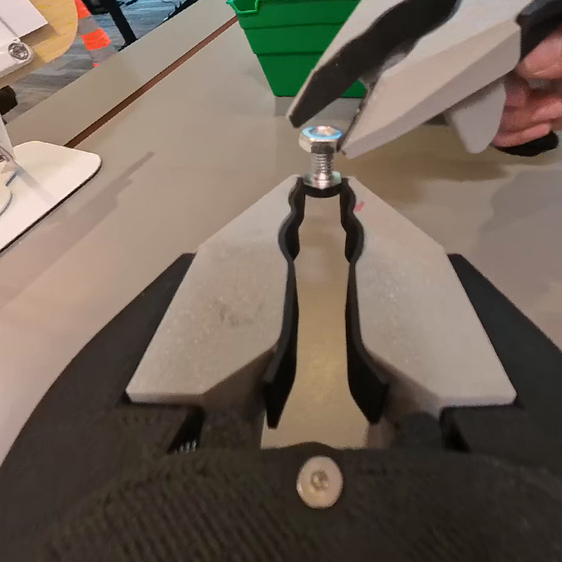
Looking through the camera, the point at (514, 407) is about 6.3 cm away.
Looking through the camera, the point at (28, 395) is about 26.0 cm away.
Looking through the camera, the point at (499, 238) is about 22.1 cm away.
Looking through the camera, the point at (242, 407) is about 7.5 cm away.
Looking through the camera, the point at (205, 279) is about 9.0 cm away.
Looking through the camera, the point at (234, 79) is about 44.6 cm away.
